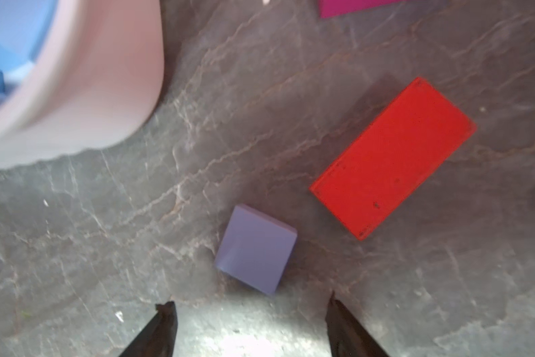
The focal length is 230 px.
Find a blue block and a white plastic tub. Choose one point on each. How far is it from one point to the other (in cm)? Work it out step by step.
Blue block: pixel (257, 245), depth ~ 10.2 cm
White plastic tub: pixel (85, 97), depth ~ 7.8 cm
Offset across the image ~ 8.0 cm
Depth offset = 10.2 - 7.8 = 2.4 cm
Straight-line distance = sqrt(offset across the image**2 + depth offset**2) = sqrt(8.0**2 + 2.4**2) = 8.4 cm
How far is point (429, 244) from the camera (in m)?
0.10
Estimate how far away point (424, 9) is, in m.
0.10
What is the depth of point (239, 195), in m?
0.12
